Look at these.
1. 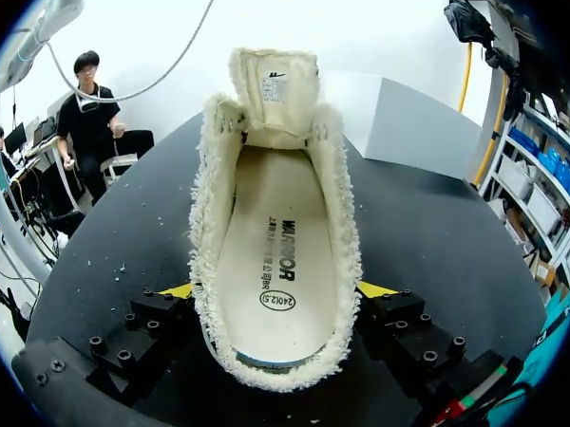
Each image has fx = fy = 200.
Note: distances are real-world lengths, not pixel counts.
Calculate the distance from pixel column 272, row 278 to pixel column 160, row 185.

184 millimeters

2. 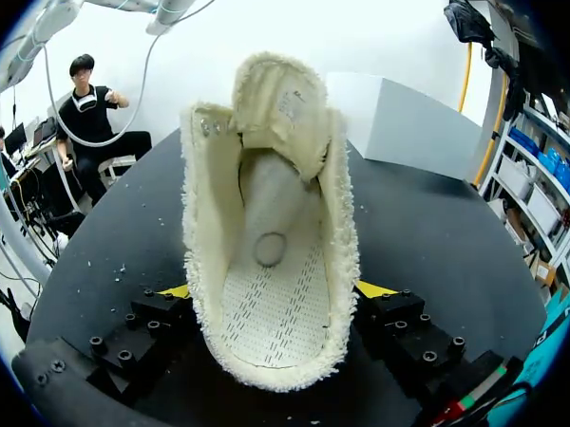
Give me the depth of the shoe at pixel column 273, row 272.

122 millimeters

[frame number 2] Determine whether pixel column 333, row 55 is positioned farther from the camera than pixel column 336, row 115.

yes

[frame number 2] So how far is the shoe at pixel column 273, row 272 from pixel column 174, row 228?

97 millimeters

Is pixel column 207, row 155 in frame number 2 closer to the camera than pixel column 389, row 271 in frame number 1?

yes

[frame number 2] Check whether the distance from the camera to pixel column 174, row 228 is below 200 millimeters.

yes

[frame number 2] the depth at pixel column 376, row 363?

86 millimeters

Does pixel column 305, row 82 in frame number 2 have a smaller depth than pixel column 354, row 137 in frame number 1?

yes

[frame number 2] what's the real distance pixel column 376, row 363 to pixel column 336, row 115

145 millimeters

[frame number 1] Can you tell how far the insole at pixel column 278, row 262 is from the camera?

111 millimeters

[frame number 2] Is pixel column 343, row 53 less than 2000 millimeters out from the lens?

yes

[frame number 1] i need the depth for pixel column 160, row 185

201 millimeters

